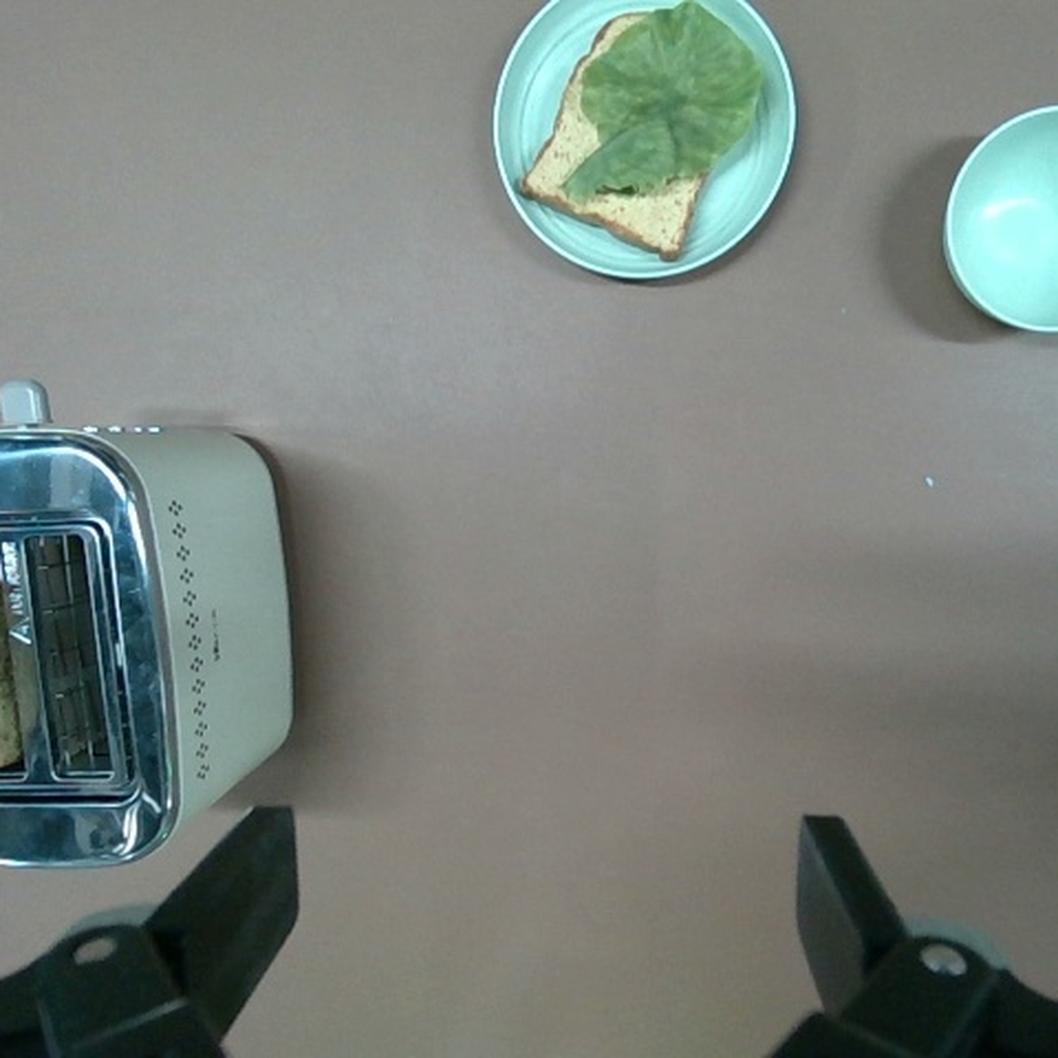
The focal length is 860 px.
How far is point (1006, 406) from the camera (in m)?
0.590
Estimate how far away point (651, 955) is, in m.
0.658
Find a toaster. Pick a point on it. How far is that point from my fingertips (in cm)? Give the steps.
Where the fingertips would meet: at (548, 861), depth ≈ 16.4 cm
Toaster: at (126, 538), depth ≈ 46.5 cm
Forward = object depth - fingertip depth = 46.5 - 16.4 = 30.1 cm
Right of the fingertips ≈ -25.0 cm
Down from the fingertips ≈ -6.2 cm
Distance = √(forward² + right² + down²) = √(30.1² + (-25.0)² + (-6.2)²) = 39.6 cm
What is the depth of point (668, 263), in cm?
58.5
